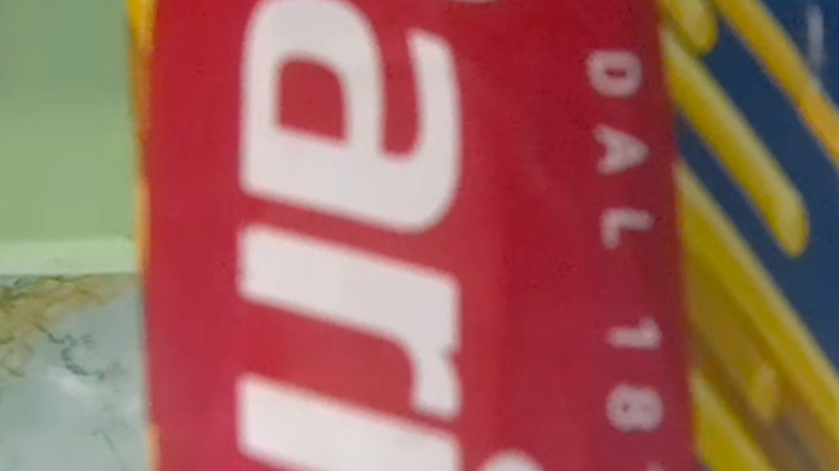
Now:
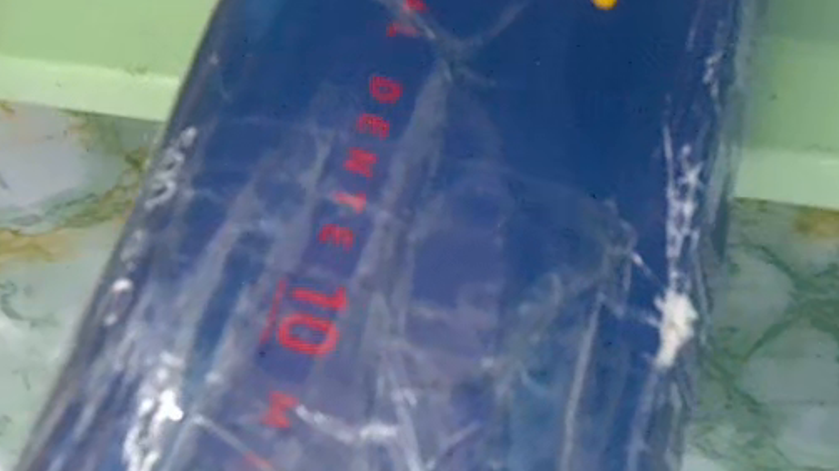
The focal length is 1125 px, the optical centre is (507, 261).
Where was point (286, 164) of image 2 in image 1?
moved
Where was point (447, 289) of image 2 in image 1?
moved
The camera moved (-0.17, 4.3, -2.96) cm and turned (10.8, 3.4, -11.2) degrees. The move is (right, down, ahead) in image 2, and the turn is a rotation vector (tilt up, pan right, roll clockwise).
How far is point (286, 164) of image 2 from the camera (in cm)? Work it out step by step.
In image 1: it moved, so can't triangulate
Depth ≈ 11.8 cm
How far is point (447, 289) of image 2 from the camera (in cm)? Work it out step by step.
In image 1: it moved, so can't triangulate
Depth ≈ 11.3 cm
